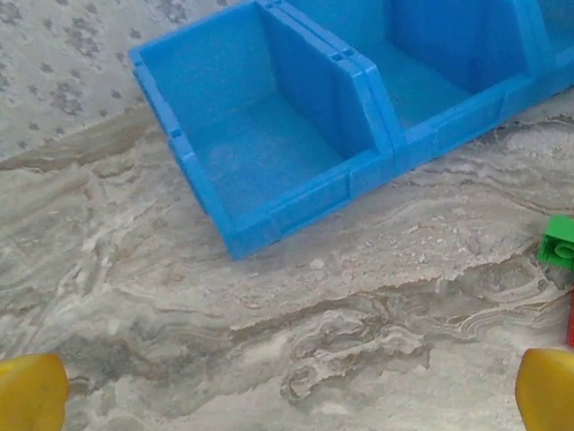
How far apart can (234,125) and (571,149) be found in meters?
0.33

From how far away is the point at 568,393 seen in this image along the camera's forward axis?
0.255ft

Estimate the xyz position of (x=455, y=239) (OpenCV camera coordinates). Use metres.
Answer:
(0.134, 0.019, 0.361)

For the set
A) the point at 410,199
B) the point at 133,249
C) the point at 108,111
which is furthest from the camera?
the point at 108,111

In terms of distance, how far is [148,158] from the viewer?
51.5 cm

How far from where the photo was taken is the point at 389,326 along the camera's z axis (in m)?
0.33

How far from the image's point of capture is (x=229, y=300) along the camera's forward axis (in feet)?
1.21

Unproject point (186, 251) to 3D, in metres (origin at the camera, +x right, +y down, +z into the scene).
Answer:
(-0.092, 0.033, 0.412)

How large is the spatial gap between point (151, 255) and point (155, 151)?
0.508 ft

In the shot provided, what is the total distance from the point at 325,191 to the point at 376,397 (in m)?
0.15

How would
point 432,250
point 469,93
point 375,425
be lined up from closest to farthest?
point 375,425 < point 432,250 < point 469,93

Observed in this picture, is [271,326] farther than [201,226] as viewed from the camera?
No

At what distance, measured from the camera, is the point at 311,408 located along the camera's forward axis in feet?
0.99

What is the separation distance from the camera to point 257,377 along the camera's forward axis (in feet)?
1.06

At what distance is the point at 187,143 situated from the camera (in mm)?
331

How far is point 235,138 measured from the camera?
1.631 ft

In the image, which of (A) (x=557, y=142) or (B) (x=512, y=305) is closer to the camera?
(B) (x=512, y=305)

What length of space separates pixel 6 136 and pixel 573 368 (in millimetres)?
674

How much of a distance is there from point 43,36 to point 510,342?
1.880 ft

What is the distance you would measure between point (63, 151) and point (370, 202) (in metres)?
0.40

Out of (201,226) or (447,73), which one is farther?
(447,73)

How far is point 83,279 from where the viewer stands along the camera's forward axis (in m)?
0.42

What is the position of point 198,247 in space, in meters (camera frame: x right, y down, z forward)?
(-0.081, 0.029, 0.413)
